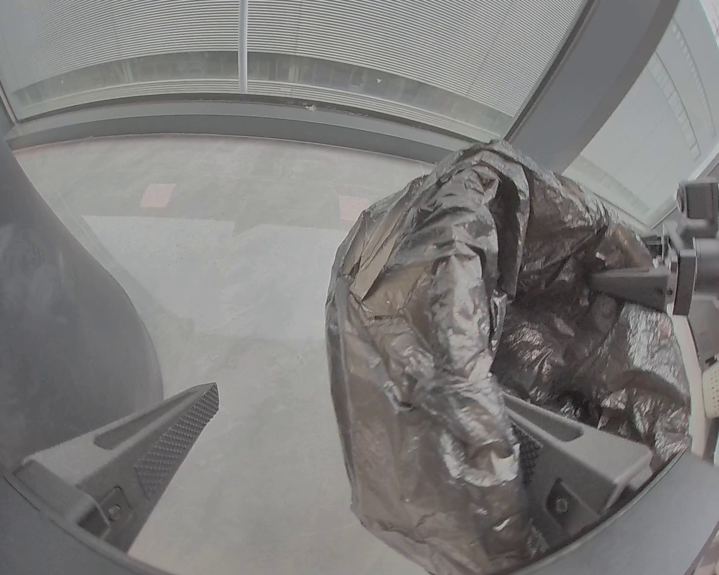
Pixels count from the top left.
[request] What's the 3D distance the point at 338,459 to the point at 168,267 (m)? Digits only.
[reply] 0.309
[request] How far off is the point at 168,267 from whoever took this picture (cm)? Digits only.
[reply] 27.3
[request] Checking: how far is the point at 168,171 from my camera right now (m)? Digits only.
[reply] 0.334
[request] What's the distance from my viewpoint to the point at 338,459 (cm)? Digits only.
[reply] 24.5
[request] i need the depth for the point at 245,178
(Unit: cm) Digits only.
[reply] 37.2
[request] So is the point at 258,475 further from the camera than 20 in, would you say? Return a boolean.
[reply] false
